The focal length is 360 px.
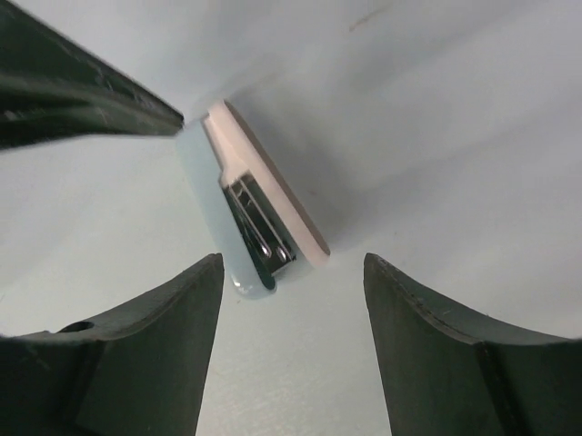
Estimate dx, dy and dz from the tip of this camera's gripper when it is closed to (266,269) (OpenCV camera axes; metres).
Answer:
(-0.014, 0.010, 0.043)

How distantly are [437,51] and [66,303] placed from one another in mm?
272

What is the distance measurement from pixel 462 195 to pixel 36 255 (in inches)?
10.61

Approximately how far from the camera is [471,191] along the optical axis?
0.182 metres

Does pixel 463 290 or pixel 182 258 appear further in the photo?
pixel 182 258

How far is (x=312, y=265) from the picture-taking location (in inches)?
7.78

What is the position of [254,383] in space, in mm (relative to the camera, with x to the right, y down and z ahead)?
(-24, 94, 204)

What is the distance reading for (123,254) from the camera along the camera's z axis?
8.80 inches

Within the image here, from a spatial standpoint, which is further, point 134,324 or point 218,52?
point 218,52

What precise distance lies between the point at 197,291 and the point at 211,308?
0.021 m

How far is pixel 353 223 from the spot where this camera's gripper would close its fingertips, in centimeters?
5.7

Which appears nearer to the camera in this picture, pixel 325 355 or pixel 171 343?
pixel 171 343

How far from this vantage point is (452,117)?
0.605 feet

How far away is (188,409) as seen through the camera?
104 mm

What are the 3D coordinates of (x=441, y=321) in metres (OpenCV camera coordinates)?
(0.032, 0.022, 0.078)

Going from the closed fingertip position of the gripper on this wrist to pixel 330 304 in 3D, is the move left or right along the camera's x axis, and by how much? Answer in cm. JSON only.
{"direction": "right", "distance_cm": 2.1}

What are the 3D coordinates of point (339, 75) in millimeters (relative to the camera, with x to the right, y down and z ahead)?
(25, -80, 197)

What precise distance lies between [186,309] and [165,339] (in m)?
0.017

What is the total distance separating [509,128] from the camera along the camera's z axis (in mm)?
179

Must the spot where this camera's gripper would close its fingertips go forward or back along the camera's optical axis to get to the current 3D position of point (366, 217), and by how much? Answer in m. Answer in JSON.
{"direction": "forward", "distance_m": 0.043}

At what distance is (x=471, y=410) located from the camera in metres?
0.063

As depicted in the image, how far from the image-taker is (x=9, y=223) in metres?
0.243

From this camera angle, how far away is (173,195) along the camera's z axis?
8.54 inches

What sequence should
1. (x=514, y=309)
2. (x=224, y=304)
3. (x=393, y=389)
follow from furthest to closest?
(x=224, y=304) → (x=514, y=309) → (x=393, y=389)

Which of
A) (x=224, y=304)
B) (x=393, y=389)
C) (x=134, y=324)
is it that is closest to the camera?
(x=134, y=324)

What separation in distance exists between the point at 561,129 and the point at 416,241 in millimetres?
89

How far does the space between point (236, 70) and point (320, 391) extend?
190mm
